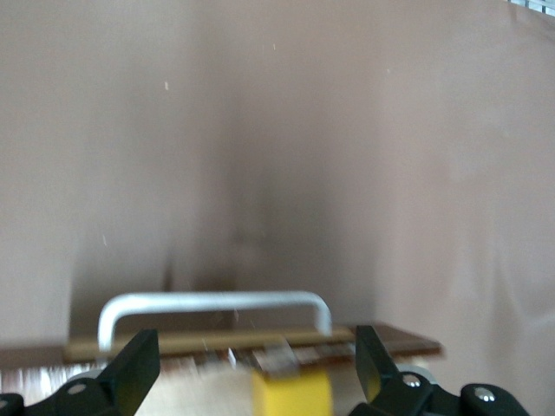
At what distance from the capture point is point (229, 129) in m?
0.409

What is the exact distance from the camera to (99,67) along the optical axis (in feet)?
1.213

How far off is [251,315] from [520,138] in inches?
20.27

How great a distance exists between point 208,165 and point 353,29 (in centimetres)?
28.3

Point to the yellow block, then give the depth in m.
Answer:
(291,393), 0.241 m

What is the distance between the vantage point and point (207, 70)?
0.405 m

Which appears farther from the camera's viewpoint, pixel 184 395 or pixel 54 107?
pixel 54 107

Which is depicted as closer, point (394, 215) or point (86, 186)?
point (86, 186)

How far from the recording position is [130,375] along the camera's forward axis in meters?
0.123

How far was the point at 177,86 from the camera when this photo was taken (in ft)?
1.291

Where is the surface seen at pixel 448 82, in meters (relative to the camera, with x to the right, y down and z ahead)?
(0.258, -0.198, 0.511)

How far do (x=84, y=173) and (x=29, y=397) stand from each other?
0.234 metres

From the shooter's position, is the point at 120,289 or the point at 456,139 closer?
the point at 120,289

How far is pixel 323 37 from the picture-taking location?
0.452 m

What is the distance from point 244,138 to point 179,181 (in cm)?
9.5

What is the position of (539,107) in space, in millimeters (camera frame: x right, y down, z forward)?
(439, -176, 563)

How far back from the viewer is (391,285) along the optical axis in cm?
46.1

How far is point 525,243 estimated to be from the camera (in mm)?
535
